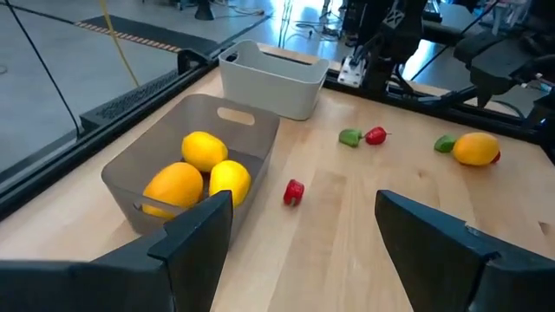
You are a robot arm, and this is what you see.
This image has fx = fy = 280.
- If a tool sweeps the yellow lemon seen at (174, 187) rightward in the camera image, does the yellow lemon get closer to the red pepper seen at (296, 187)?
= yes
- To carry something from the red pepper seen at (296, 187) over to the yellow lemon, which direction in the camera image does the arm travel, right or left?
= left
